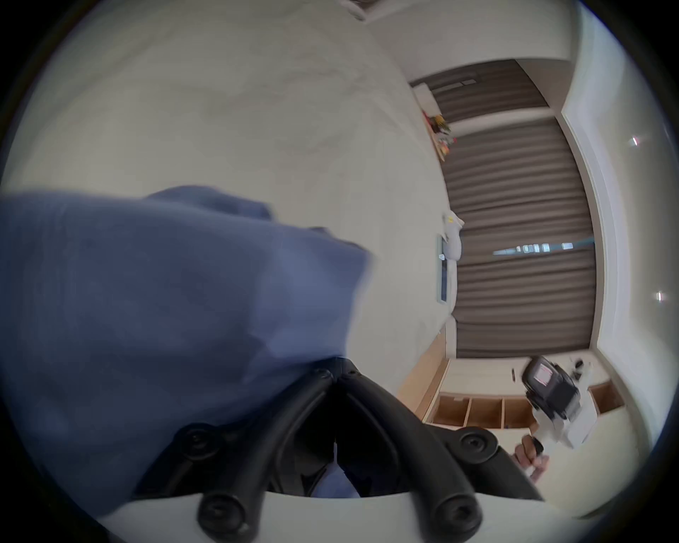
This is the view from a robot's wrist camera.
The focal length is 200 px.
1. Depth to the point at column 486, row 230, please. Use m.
about 2.172 metres
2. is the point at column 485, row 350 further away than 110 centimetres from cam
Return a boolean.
true
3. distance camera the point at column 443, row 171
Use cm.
about 242.1 centimetres
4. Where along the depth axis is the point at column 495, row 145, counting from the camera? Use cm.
about 185.3 centimetres
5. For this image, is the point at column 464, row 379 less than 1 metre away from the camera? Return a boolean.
false
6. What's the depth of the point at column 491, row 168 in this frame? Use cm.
about 196.9 centimetres
